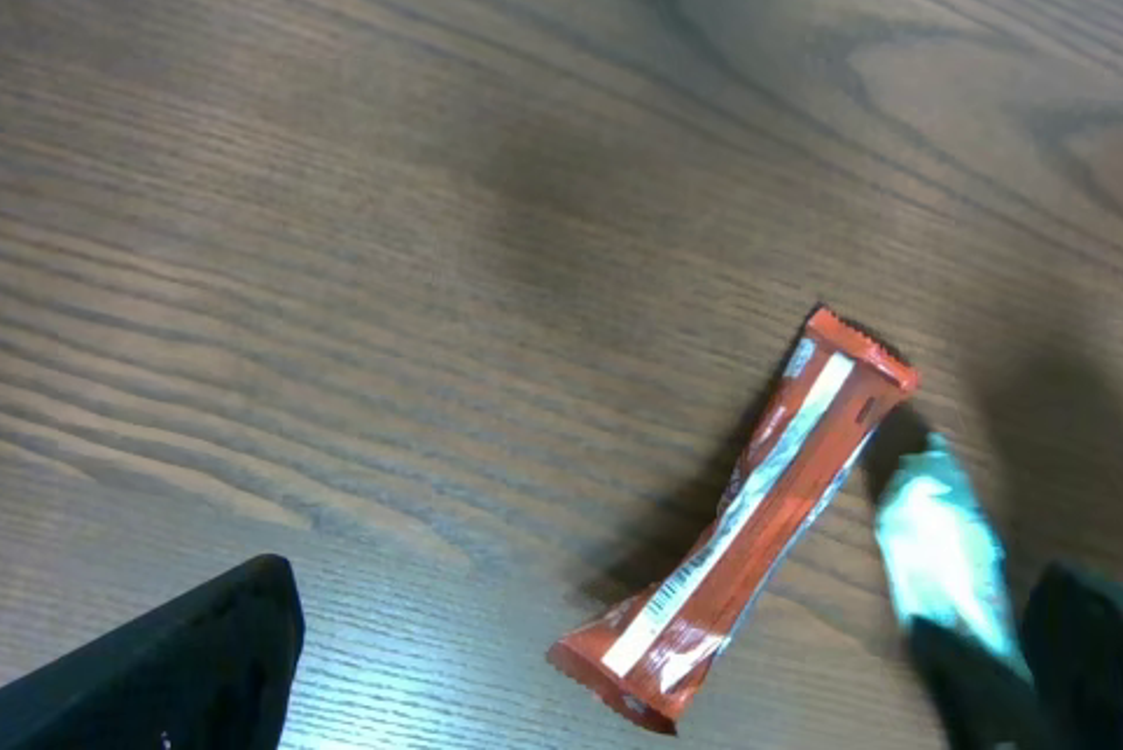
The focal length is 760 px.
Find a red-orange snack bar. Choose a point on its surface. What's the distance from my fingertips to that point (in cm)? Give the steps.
Where the fingertips would meet: pixel (654, 599), depth ≈ 9.5 cm
Red-orange snack bar: pixel (638, 655), depth ≈ 25.7 cm
Forward = object depth - fingertip depth = 25.7 - 9.5 = 16.2 cm
Right of the fingertips ≈ -0.7 cm
Down from the fingertips ≈ 7.6 cm
Straight-line distance = √(forward² + right² + down²) = √(16.2² + (-0.7)² + 7.6²) = 17.9 cm
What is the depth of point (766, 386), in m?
0.31
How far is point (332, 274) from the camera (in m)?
0.29
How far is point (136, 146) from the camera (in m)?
0.28
